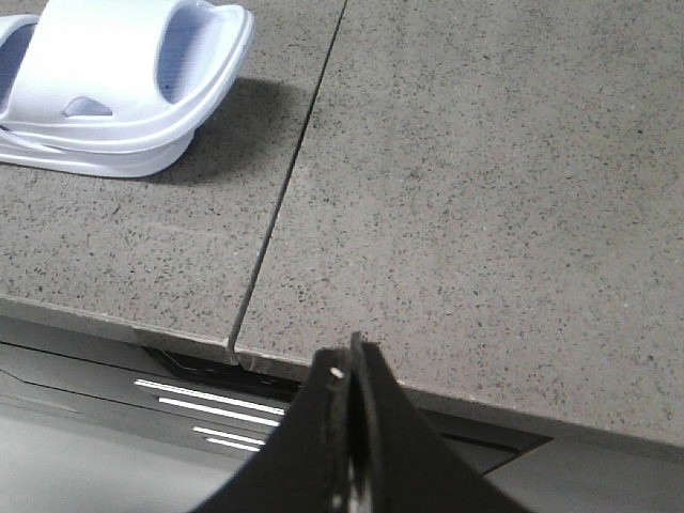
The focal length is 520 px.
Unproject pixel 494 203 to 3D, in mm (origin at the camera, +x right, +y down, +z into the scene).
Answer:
(103, -27, 348)

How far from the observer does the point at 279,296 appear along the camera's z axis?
1.036ft

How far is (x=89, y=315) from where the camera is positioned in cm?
31.1

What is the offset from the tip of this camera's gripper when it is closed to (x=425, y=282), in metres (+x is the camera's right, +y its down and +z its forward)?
(0.050, -0.008, 0.204)

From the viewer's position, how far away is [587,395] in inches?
11.20

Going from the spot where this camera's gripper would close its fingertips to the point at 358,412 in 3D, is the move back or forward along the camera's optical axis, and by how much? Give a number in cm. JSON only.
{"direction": "back", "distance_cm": 2.3}

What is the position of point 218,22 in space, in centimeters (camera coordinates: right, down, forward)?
(-7.3, -13.5, 32.3)

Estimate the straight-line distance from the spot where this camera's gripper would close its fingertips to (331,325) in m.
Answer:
0.191

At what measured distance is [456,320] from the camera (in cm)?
30.7

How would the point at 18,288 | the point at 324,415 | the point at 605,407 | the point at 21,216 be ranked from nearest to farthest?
1. the point at 324,415
2. the point at 605,407
3. the point at 18,288
4. the point at 21,216

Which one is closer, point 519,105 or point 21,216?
point 21,216

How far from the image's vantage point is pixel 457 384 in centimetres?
28.9

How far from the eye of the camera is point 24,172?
1.192 feet

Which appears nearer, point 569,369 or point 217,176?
point 569,369

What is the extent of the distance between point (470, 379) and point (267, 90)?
25.6 centimetres

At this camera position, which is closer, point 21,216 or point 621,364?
point 621,364

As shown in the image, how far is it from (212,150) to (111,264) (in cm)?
10.5

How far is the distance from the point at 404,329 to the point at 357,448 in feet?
0.688

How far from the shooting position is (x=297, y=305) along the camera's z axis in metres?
0.313

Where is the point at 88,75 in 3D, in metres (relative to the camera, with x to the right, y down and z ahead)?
(-0.140, -0.094, 0.297)

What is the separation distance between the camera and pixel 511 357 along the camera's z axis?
29.6cm

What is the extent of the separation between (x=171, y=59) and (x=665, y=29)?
1.284 ft

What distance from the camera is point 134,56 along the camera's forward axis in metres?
0.296

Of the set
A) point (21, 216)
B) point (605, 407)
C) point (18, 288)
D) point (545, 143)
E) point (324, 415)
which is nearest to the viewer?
point (324, 415)

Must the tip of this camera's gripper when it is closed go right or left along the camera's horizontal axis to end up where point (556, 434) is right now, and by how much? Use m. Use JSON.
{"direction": "right", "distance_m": 0.116}

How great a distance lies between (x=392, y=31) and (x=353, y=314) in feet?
0.829

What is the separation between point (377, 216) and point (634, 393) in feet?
0.576
